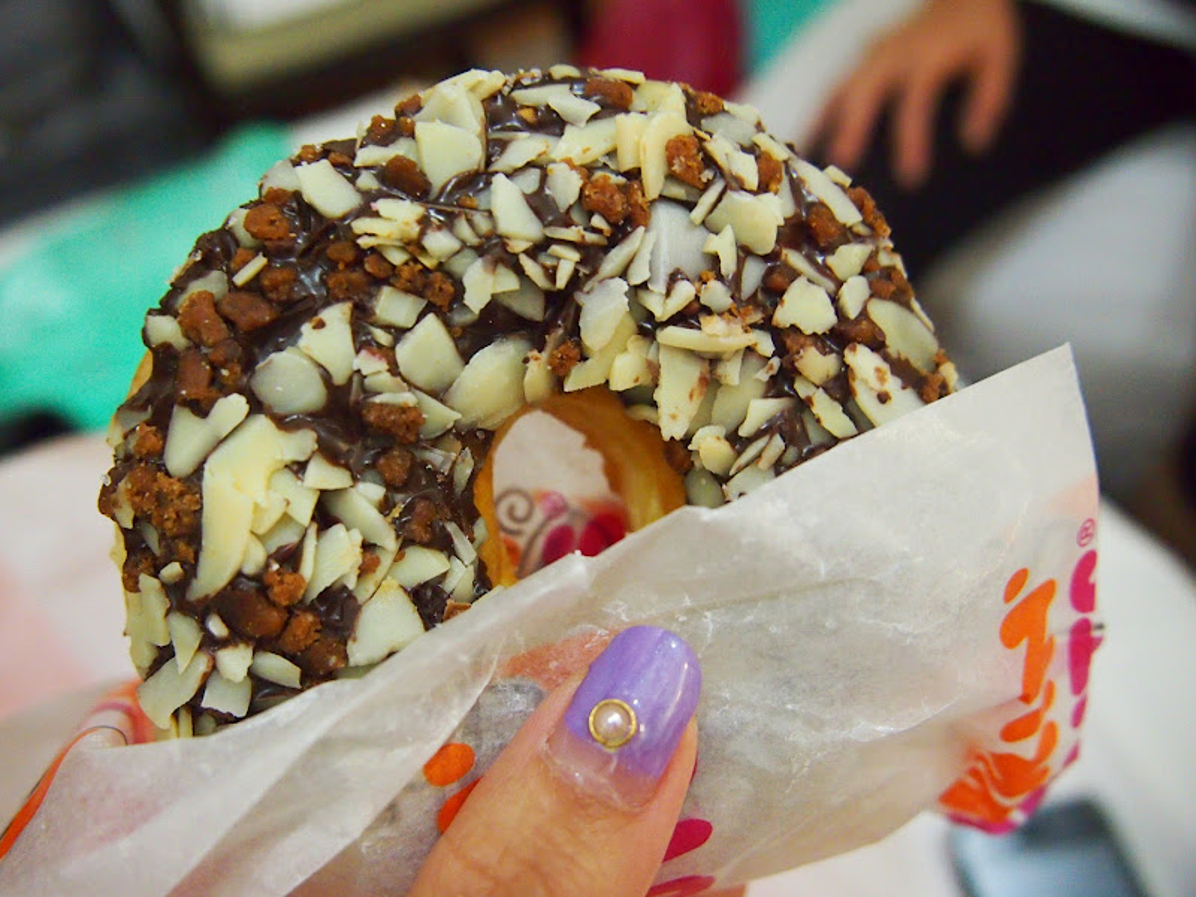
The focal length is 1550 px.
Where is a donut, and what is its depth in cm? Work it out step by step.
Position in the image: (470, 335)
Edge pixels: (117, 550), (852, 186)
Size in the image = sqrt((852 - 117)^2 + (550 - 186)^2) = 820 px
Physical size: about 8.2 cm
Distance = focal length * physical size / size in the image = 1550 * 8.2 / 820 = 15.5 cm
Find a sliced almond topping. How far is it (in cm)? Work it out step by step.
Position in the image: (239, 495)
Edge pixels: (192, 600), (272, 422)
Size in the image = sqrt((272 - 192)^2 + (600 - 422)^2) = 195 px
Physical size: about 1.9 cm
Distance = focal length * physical size / size in the image = 1550 * 1.9 / 195 = 15.1 cm
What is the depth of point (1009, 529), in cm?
16.1
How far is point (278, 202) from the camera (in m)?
0.155
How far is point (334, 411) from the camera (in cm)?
15.1
